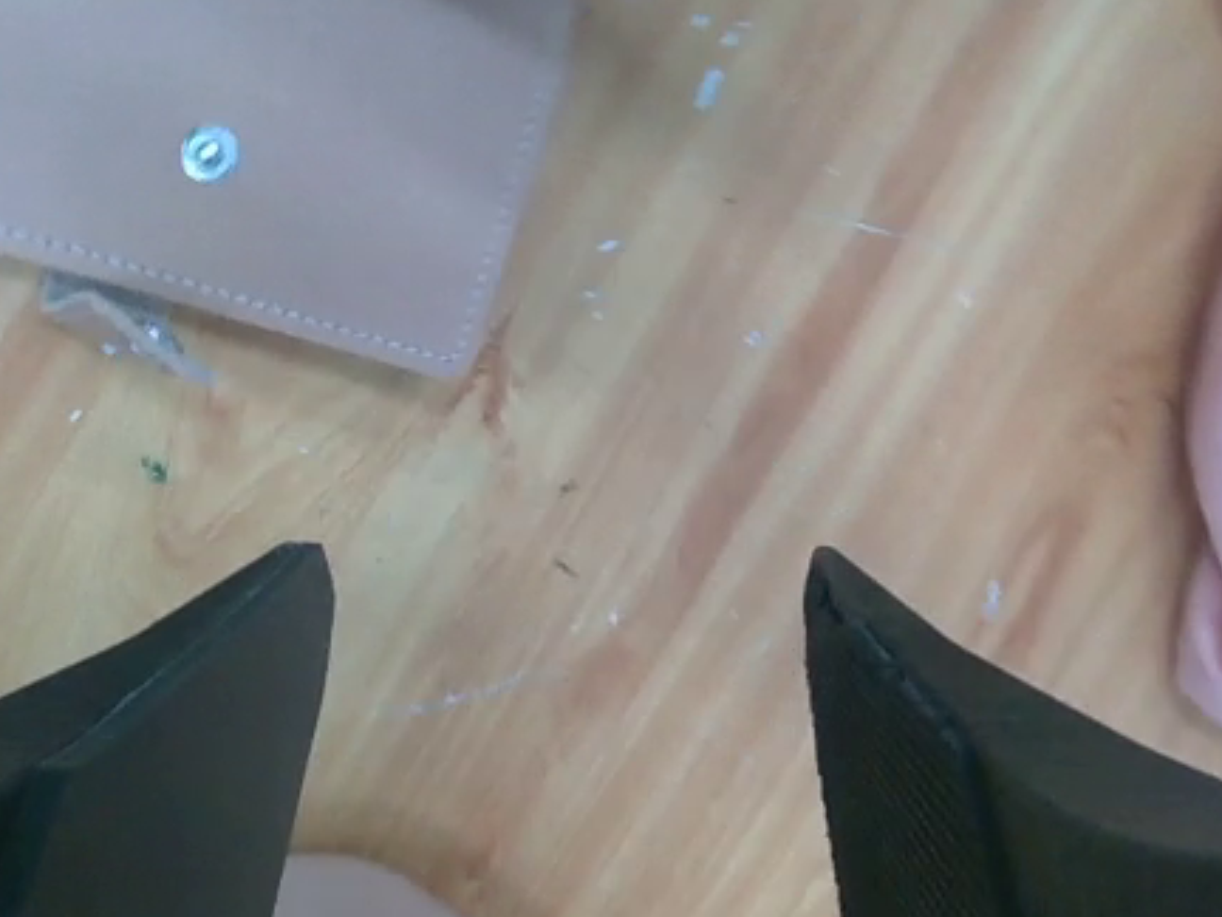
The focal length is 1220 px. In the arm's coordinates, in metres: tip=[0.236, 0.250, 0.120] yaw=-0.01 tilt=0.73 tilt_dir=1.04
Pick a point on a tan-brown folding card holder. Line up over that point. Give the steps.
Tan-brown folding card holder: pixel (185, 80)
Spot straight below the gripper: (361, 398)
Gap right in the image ≈ -0.031 m
Gap up in the image ≈ 0.059 m
Image right, in the arm's axes = (cos(yaw), sin(yaw)) = (cos(-0.01), sin(-0.01)) = (1.000, -0.010)
Image up, in the arm's axes = (-sin(yaw), cos(yaw)) = (0.010, 1.000)
Move = gap right × image right + gap up × image up = -0.031 × (1.000, -0.010) + 0.059 × (0.010, 1.000) = (-0.030, 0.059) m
New position = tip + move = (0.236, 0.250) + (-0.030, 0.059) = (0.206, 0.309) m
Distance to move = √((-0.030)² + 0.059²) = 0.066 m
Lined up to begin with (within 0.02 m)? 0.066 ≥ 0.02, so no
